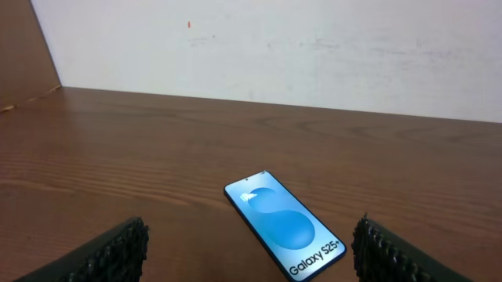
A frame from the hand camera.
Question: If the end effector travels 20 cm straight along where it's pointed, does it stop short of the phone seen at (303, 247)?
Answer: No.

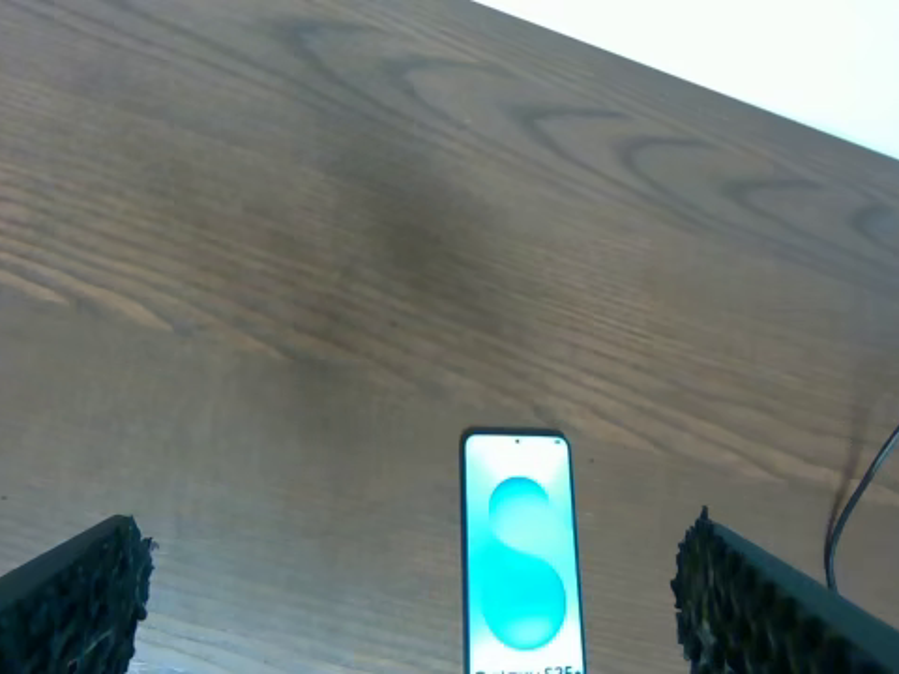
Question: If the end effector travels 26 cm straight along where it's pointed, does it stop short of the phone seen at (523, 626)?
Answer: No.

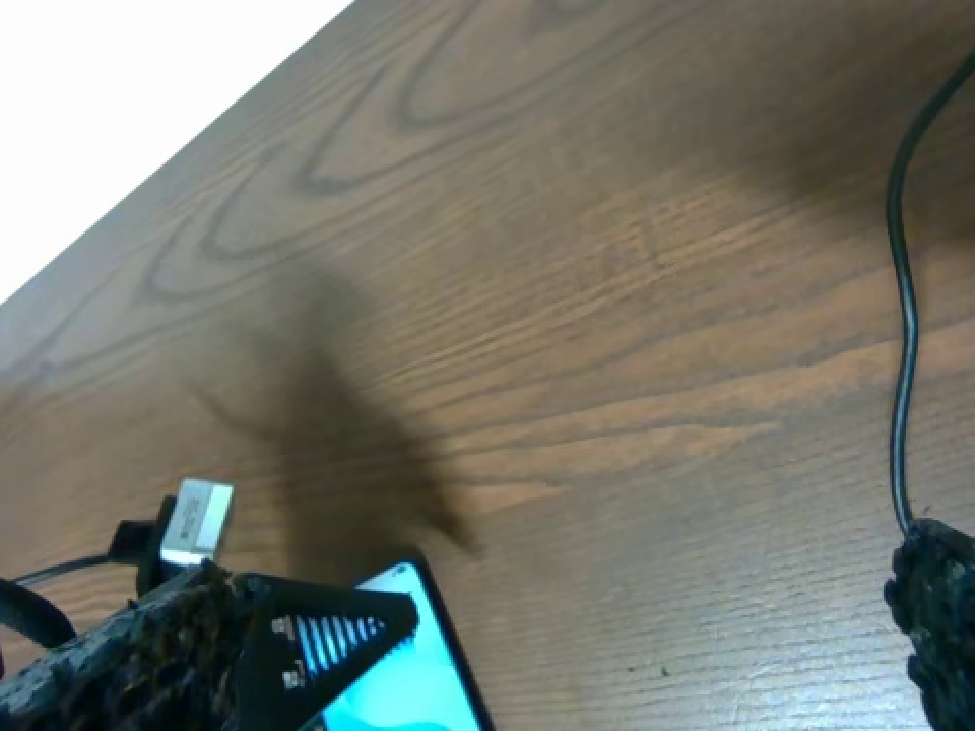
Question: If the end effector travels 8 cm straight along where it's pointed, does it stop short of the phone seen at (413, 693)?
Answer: Yes.

